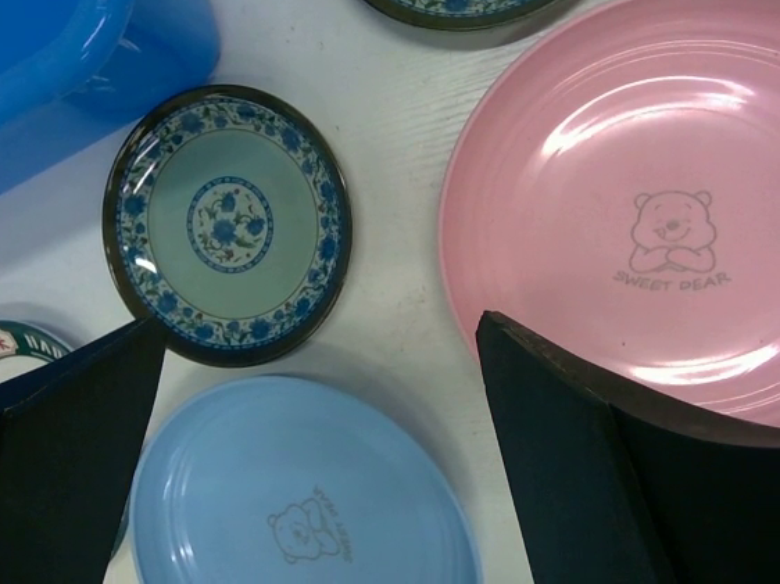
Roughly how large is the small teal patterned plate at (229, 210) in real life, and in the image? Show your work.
Real size ≈ 15.0 cm
Edge pixels: (227, 86), (227, 365)
Size in pixels = 365 − 86 = 279 px
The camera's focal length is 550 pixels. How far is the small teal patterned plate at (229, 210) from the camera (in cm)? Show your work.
Distance from the camera = focal length × real size / size in pixels = 550 × 15.0 / 279 = 29.6 cm
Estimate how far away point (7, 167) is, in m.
0.32
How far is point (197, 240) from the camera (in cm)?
31.0
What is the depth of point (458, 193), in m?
0.25
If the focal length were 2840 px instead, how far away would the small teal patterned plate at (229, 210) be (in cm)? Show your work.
Distance from the camera = focal length × real size / size in pixels = 2840 × 15.0 / 279 = 152.7 cm
